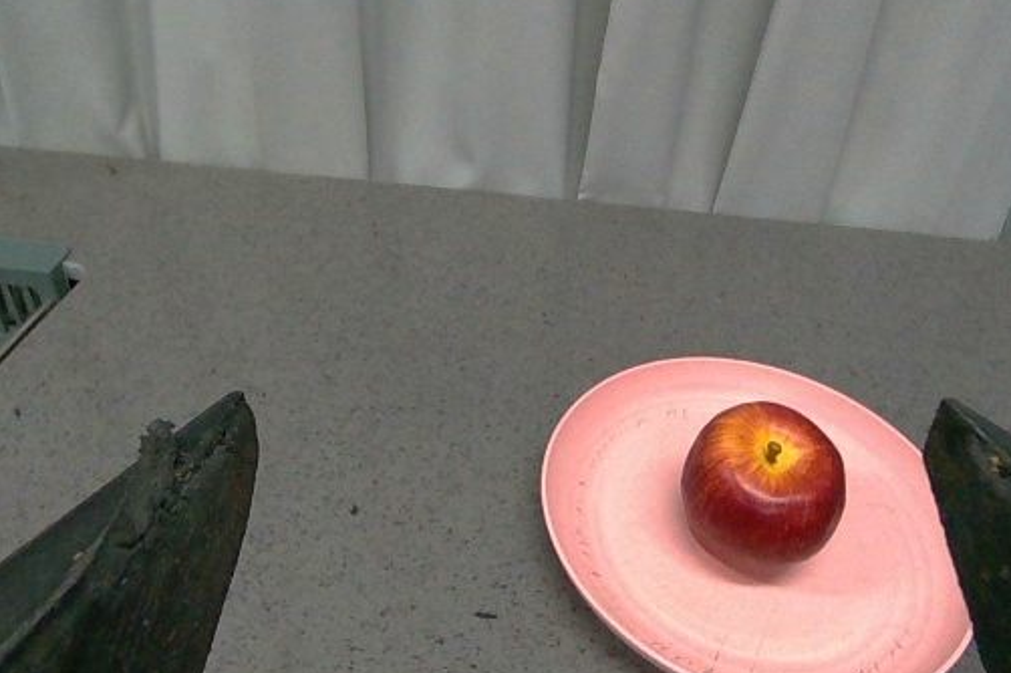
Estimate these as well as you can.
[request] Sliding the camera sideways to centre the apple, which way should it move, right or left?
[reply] right
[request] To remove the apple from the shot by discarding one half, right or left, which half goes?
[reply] right
